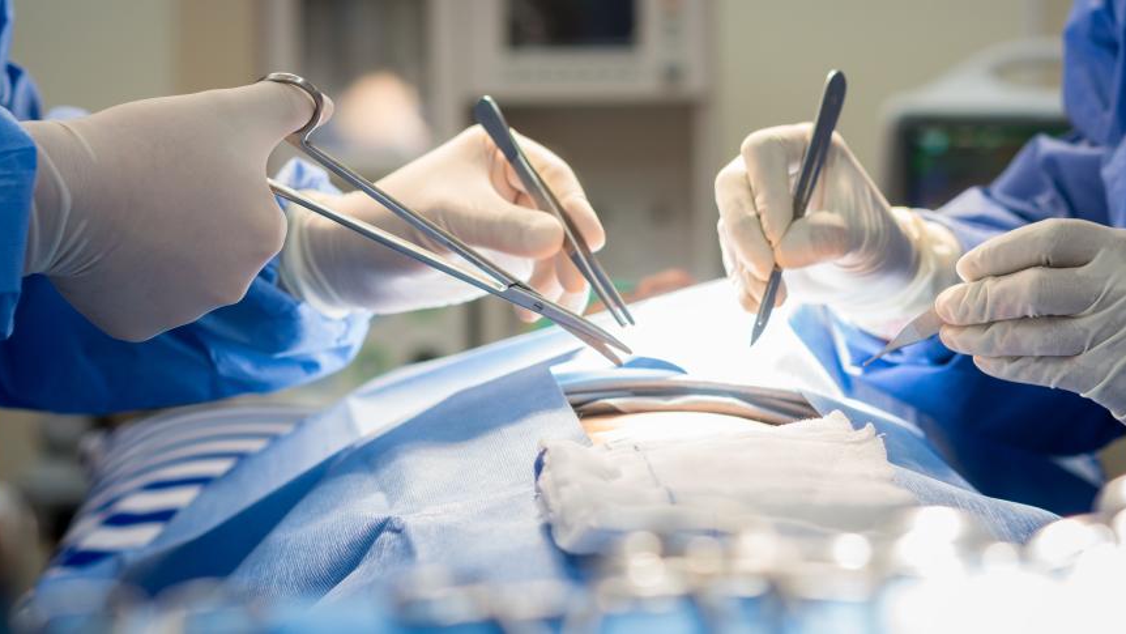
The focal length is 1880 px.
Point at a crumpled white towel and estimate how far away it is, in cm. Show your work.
Location: (719, 483)
Edge pixels: (541, 493), (890, 471)
Apparent span = √((890 − 541)² + (493 − 471)²) = 350 px
Real span ≈ 14.6 cm
Depth = focal length × real span ÷ apparent span = 1880 × 14.6 ÷ 350 = 78.4 cm
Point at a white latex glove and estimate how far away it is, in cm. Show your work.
Location: (457, 208)
Edge pixels: (284, 264), (588, 204)
Apparent span = √((588 − 284)² + (264 − 204)²) = 310 px
Real span ≈ 17.1 cm
Depth = focal length × real span ÷ apparent span = 1880 × 17.1 ÷ 310 = 103.7 cm
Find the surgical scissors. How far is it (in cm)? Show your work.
Location: (435, 232)
Edge pixels: (261, 80), (621, 362)
Apparent span = √((621 − 261)² + (362 − 80)²) = 457 px
Real span ≈ 22.7 cm
Depth = focal length × real span ÷ apparent span = 1880 × 22.7 ÷ 457 = 93.4 cm
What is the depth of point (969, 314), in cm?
91.3
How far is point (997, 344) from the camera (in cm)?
91.3
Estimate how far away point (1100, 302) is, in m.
0.893
